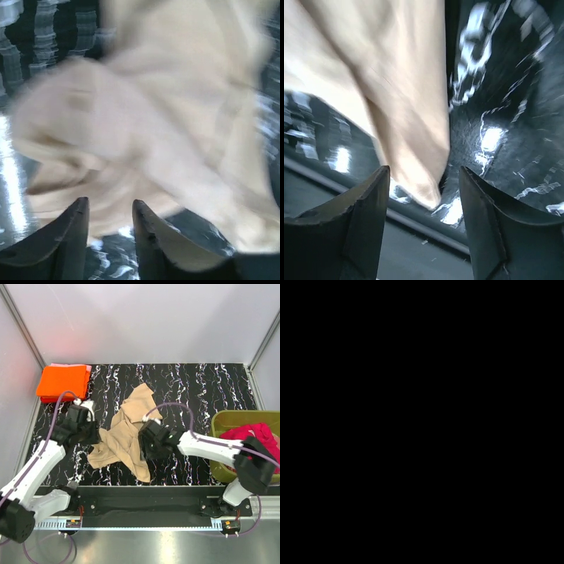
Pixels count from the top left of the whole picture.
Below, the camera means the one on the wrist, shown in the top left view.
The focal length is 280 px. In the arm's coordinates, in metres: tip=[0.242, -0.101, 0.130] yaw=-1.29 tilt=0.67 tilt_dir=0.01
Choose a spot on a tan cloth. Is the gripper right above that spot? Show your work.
Tan cloth: pixel (170, 125)
Going straight down, the gripper lands at: (89, 167)
Error right in the picture: about 0.059 m
Error up in the picture: about 0.039 m
Picture right, in the arm's axes = (cos(yaw), sin(yaw)) = (cos(-1.29), sin(-1.29)) = (0.277, -0.961)
Picture up, in the arm's axes = (-sin(yaw), cos(yaw)) = (0.961, 0.277)
Move = error right * picture right + error up * picture up = 0.059 * (0.277, -0.961) + 0.039 * (0.961, 0.277) = (0.054, -0.046) m
New position = tip + move = (0.242, -0.101) + (0.054, -0.046) = (0.296, -0.147) m
Length of the move = sqrt(0.054^2 + (-0.046)^2) = 0.071 m
Lined up (within 0.02 m)? 0.071 >= 0.02, so no
